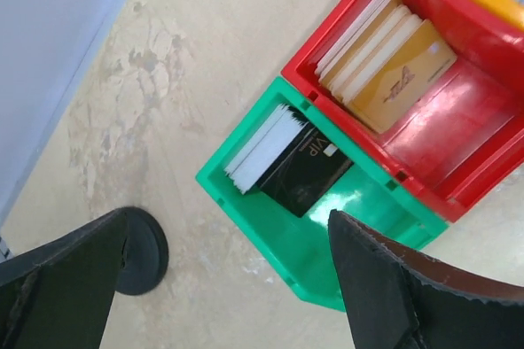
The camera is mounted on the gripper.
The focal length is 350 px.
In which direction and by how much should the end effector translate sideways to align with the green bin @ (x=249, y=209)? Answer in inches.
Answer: 0.5 inches to the right
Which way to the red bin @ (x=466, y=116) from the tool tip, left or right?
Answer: right
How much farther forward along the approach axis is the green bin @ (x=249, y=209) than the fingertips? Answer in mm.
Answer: roughly 92 millimeters
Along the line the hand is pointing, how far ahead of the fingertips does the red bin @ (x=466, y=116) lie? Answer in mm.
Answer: roughly 140 millimeters
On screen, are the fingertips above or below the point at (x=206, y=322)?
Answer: above
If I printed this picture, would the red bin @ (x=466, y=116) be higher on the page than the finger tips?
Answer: yes
